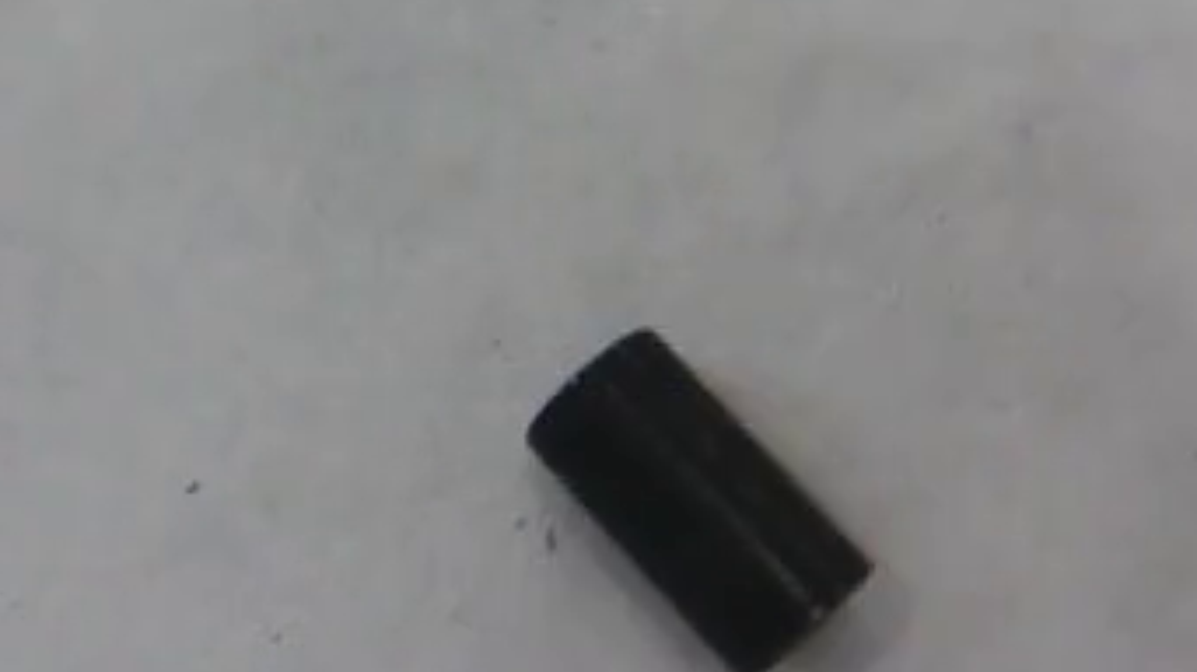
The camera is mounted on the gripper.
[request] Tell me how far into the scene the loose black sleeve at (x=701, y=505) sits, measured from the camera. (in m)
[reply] About 0.164 meters.
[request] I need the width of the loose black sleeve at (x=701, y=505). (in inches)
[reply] About 0.7 inches across.
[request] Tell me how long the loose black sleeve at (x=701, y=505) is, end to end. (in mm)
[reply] About 33 millimeters, I think.
